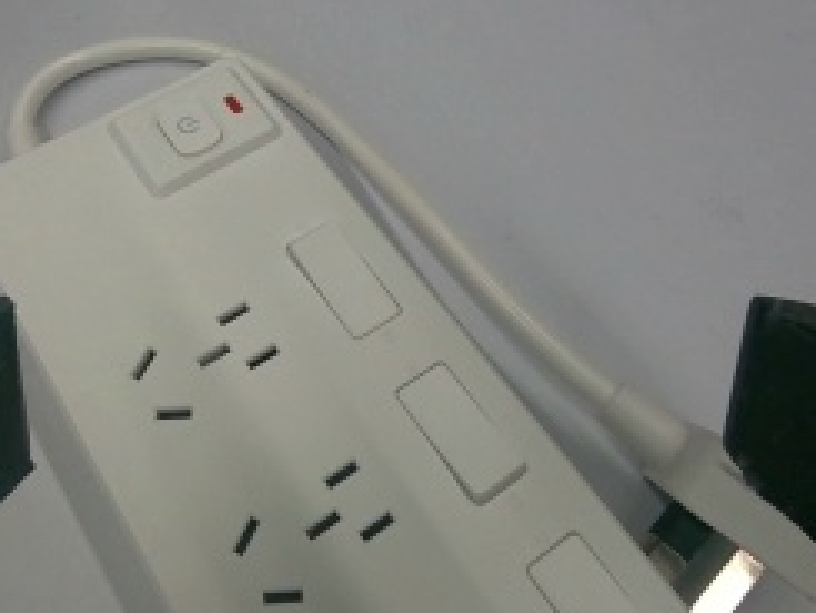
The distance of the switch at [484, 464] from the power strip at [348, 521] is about 3 centimeters.
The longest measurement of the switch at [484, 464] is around 3 centimeters.
